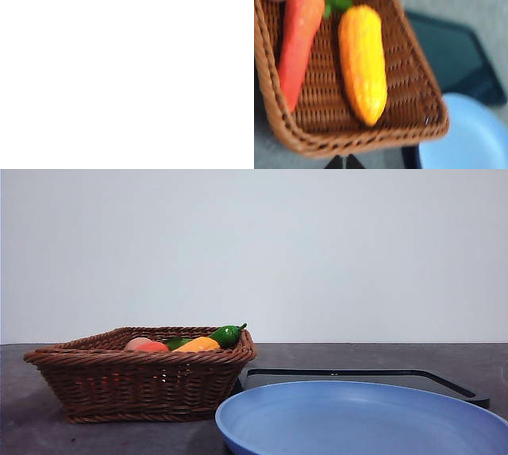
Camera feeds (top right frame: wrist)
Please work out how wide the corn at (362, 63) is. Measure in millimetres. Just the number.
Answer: 46
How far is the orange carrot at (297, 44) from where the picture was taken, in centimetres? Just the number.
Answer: 30.7
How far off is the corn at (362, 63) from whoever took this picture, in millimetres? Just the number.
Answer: 326
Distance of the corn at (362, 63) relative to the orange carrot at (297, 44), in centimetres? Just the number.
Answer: 6.7
